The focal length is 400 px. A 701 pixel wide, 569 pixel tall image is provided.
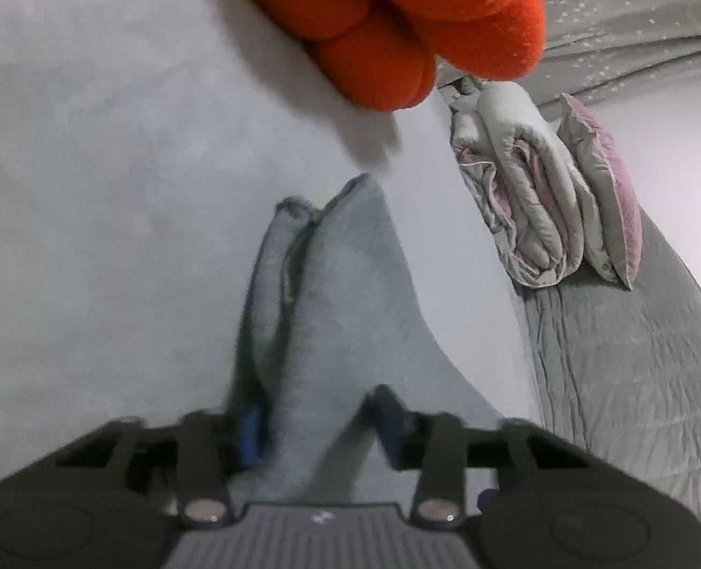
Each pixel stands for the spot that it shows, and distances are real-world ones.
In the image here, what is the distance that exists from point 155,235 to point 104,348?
0.046m

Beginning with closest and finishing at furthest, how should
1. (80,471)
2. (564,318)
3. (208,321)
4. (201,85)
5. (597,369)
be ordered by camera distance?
1. (80,471)
2. (208,321)
3. (201,85)
4. (597,369)
5. (564,318)

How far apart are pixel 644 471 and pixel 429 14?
3.094 feet

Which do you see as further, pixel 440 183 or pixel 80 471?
pixel 440 183

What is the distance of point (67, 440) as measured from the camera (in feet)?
0.258

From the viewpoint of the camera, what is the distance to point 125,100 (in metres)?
0.128

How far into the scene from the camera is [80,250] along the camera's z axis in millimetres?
100

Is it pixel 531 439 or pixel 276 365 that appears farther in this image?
pixel 276 365

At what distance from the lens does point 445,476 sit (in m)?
0.071

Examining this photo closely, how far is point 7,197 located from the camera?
0.261 ft

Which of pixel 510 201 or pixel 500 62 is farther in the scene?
pixel 510 201

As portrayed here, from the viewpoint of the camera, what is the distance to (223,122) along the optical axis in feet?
0.594

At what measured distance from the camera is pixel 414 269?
349 millimetres

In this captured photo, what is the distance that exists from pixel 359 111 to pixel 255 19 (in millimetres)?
155

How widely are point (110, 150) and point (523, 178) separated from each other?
932 mm

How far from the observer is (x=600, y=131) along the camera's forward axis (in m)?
0.986

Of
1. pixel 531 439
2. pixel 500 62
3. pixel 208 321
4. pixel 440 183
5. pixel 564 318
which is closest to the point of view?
pixel 531 439

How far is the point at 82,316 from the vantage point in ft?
0.312

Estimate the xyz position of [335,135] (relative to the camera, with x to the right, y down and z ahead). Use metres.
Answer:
(-0.010, -0.117, 0.300)

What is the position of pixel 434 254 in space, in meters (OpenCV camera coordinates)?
(0.091, -0.033, 0.429)

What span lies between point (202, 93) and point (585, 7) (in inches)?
92.21

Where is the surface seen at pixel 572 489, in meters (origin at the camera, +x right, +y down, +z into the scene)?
(0.044, 0.039, 0.062)

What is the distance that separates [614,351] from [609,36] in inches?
72.12
